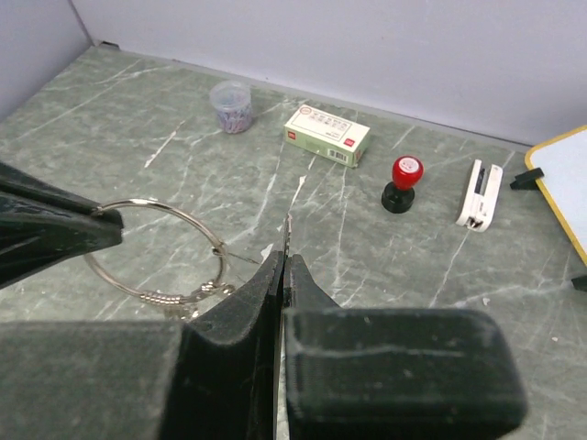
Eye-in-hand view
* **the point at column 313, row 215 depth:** 18.7 inches
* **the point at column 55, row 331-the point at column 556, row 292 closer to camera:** The point at column 55, row 331
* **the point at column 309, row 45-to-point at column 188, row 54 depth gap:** 4.0 inches
